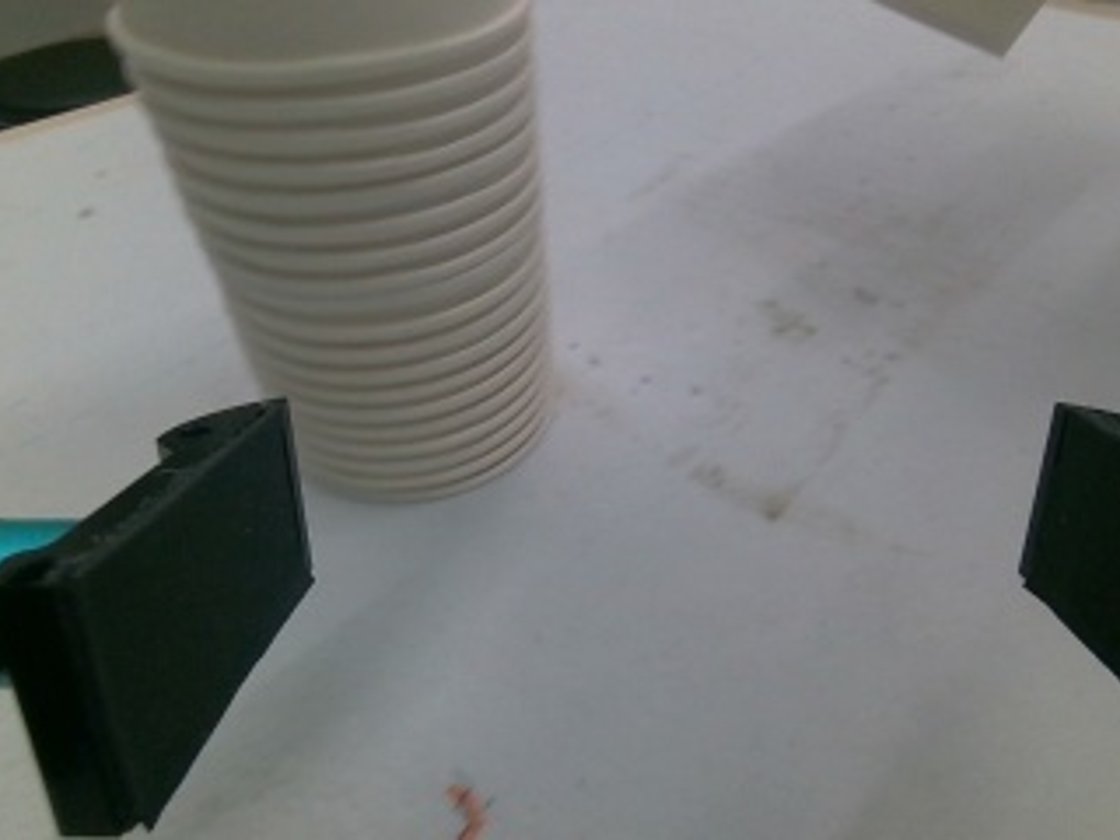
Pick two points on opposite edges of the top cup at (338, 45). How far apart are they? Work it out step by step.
Real span ~ 6.2 cm
Endpoints: (117, 45), (502, 45)
Span in pixels = 502 - 117 = 385 px
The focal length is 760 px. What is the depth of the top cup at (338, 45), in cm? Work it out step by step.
Depth = focal length * real span / span in pixels = 760 * 6.2 / 385 = 12.2 cm
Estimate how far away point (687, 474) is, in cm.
18.7
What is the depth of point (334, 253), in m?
0.14
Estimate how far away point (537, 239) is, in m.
0.17
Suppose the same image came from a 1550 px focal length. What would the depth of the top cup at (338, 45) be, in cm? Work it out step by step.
Depth = focal length * real span / span in pixels = 1550 * 6.2 / 385 = 25.0 cm
